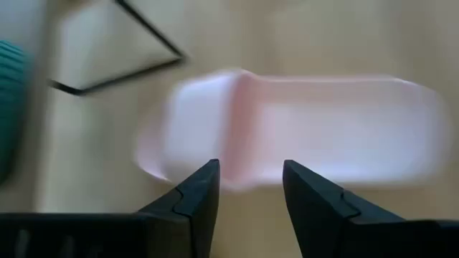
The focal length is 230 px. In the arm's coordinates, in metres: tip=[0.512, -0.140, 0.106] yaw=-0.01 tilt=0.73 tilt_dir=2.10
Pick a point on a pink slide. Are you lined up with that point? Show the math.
Pink slide: at (361, 126)
Going straight down, the gripper lands at: (293, 181)
Offset right in the picture ≈ 0.057 m
Offset up in the picture ≈ 0.042 m
Picture right, in the arm's axes = (cos(yaw), sin(yaw)) = (cos(-0.01), sin(-0.01)) = (1.000, -0.010)
Picture up, in the arm's axes = (-sin(yaw), cos(yaw)) = (0.010, 1.000)
Move = offset right · picture right + offset up · picture up = 0.057 · (1.000, -0.010) + 0.042 · (0.010, 1.000) = (0.057, 0.041) m
Goal = tip + move = (0.512, -0.140) + (0.057, 0.041) = (0.569, -0.099) m
Length of the move = √(0.057² + 0.041²) = 0.070 m
Lined up (within 0.02 m)? 0.070 ≥ 0.02, so no
